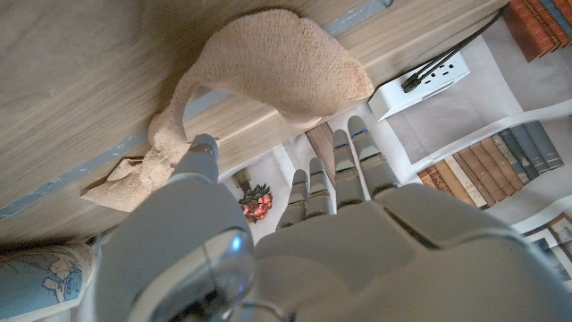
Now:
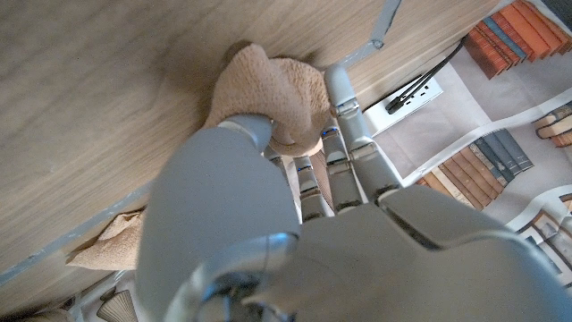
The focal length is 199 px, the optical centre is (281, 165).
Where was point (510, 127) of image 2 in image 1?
[544, 119]
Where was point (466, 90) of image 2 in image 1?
[499, 73]
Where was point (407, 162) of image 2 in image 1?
[419, 147]
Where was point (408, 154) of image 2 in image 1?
[422, 139]
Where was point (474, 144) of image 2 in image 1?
[498, 135]
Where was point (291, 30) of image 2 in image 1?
out of view
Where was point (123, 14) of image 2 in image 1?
out of view
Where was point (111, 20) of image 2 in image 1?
out of view
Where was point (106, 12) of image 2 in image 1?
out of view
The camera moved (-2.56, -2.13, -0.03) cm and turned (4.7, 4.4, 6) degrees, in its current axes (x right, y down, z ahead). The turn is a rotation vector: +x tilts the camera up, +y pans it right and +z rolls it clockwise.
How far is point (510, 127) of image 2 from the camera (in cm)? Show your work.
In image 1: (544, 119)
Lens distortion: small
With the camera's turn undone = (544, 119) rotated by (-4.7, -4.4, -6) degrees = (497, 116)
Parallax in x = 497 - 510 = -13 px
Pixels from centre = 497 - 281 = 216 px
Depth = (focal length * move right - pixels from centre * move ahead) / parallax = (199 * (-2.56) - 216 * (-0.03)) / (-13) = (-509.44 - (-6.48)) / (-13) = -502.96 / (-13) = 38.7 cm
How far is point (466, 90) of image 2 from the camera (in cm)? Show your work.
In image 1: (499, 73)
Lens distortion: small, but non-square pixels can throw off triangulation
Estimated depth ~ 39.5 cm
